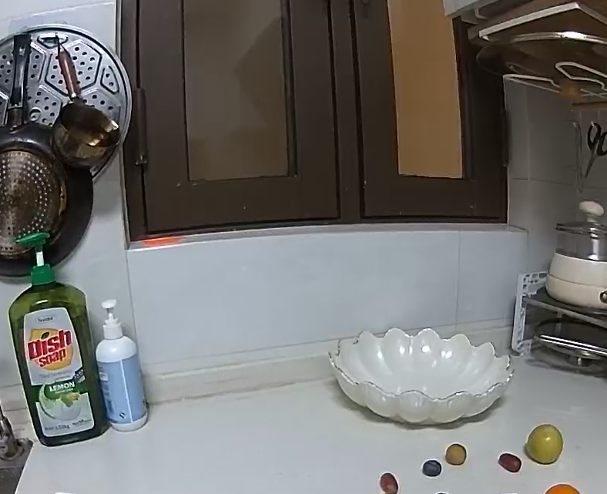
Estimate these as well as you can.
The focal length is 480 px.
Q: depth of the dish soap bottle at (57, 357)
Tell me briefly.
A: The depth is 55.8 centimeters.
Q: is the camera less than 180 centimeters away from the empty white scalloped bowl at (419, 374)
(yes/no)
A: yes
Q: Give an estimate of the distance between the dish soap bottle at (57, 357) and the spot at (434, 431). Tell me briefly.
A: My estimate is 52.2 centimeters.
Q: At what distance from the camera does the spot at (434, 431) appear? Tell me briefly.
A: About 59.3 centimeters from the camera.
Q: The spot at (25, 364) closer than 30 centimeters to the lens? (yes/no)
A: no
